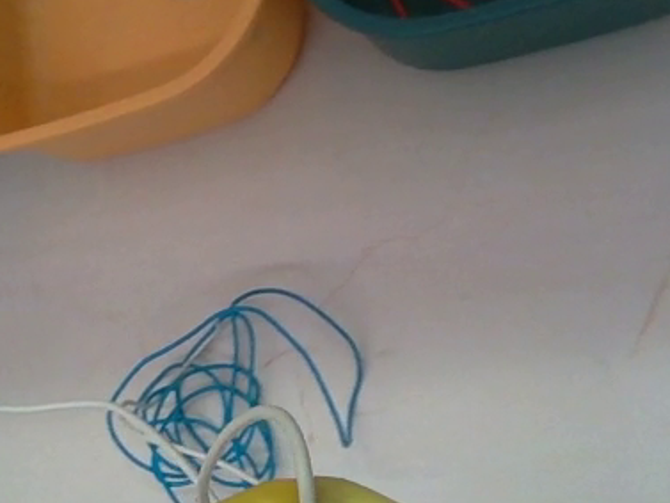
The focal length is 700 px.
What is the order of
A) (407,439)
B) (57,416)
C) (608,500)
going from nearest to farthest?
(608,500) < (407,439) < (57,416)

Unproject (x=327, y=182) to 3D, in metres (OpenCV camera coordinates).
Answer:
(-0.003, -0.028, 0.286)

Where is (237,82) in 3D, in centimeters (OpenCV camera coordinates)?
(-3.6, -6.2, 25.9)

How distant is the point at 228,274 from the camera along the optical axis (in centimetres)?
29.4

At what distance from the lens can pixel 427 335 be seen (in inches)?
10.46

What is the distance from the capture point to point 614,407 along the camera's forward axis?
9.58 inches

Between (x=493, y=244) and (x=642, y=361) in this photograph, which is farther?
(x=493, y=244)

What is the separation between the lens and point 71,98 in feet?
1.07

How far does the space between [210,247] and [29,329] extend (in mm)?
101

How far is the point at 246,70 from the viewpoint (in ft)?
0.83

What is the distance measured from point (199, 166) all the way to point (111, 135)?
44 mm

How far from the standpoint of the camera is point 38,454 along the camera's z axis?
0.31 m

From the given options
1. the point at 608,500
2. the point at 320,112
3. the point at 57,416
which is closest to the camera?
the point at 608,500

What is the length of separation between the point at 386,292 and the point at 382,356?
2.5 centimetres

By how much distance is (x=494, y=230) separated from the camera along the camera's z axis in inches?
10.36

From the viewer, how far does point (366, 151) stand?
282 millimetres

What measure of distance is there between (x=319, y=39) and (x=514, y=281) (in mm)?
128

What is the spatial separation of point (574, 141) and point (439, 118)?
51mm

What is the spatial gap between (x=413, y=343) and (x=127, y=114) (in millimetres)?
135

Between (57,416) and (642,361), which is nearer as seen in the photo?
(642,361)

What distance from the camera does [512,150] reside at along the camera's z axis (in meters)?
0.27

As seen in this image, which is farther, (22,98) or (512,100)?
(22,98)

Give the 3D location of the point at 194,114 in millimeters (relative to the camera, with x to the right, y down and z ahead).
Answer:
(-55, -54, 273)
